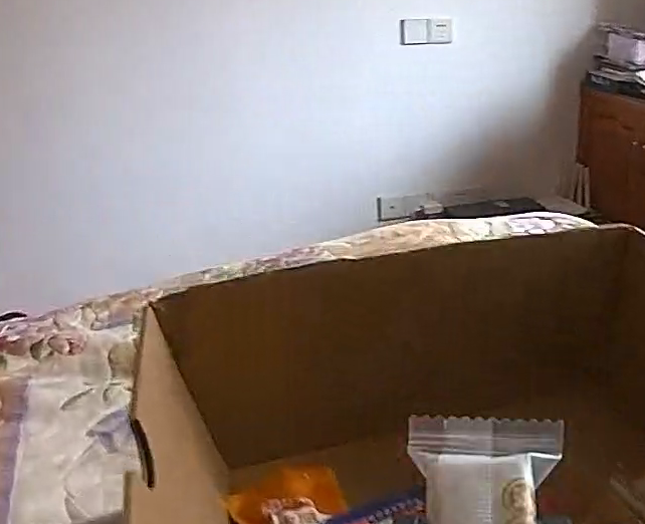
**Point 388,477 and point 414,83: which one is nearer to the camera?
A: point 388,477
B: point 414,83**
A

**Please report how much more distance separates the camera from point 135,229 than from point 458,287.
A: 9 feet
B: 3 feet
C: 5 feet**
C

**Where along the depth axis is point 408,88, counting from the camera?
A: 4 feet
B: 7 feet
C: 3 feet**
B

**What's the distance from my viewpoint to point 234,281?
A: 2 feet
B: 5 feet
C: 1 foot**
C

